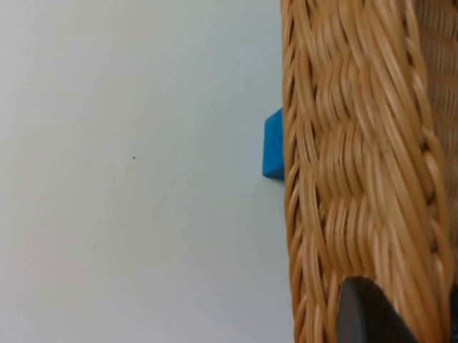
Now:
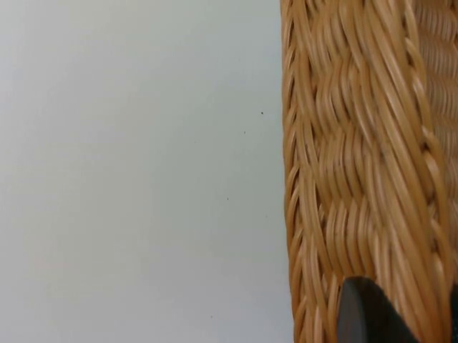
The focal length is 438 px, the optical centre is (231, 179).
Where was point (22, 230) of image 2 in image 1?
out of view
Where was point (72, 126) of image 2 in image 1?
out of view
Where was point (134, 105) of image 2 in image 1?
out of view
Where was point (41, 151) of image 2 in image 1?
out of view
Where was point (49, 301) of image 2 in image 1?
out of view
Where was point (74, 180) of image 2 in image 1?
out of view
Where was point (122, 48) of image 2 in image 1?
out of view
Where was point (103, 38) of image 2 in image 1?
out of view
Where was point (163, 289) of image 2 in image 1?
out of view
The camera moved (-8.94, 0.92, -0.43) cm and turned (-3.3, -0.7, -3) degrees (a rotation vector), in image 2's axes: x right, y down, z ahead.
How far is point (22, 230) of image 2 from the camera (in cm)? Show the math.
Match in image 1: out of view, so can't triangulate
Depth by eye ~ 25.7 cm
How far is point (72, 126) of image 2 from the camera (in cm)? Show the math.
Match in image 1: out of view, so can't triangulate
Depth by eye ~ 27.9 cm
